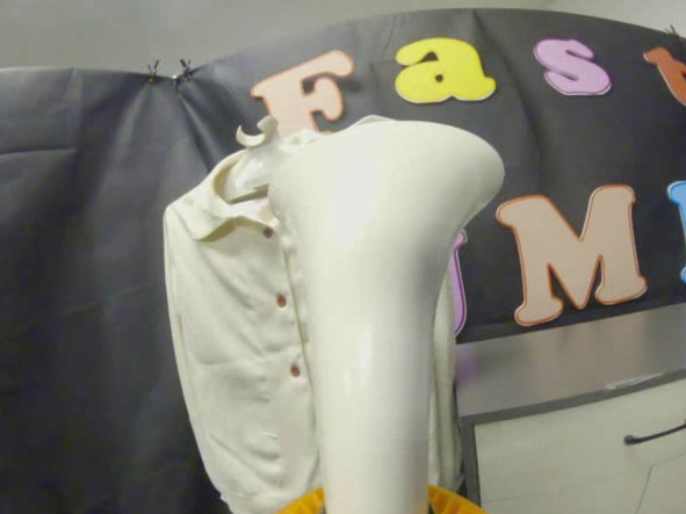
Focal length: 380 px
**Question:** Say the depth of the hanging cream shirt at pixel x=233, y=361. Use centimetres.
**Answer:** ~49.2 cm

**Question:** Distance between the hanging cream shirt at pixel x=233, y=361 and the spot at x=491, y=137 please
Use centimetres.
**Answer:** ~74.0 cm

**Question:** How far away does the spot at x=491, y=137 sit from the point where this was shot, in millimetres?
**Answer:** ~785 mm

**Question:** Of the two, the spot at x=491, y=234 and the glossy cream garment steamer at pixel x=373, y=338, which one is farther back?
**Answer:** the spot at x=491, y=234

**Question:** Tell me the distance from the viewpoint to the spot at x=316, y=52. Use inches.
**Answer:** ~34.7 in

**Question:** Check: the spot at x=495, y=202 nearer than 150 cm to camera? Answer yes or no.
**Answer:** yes

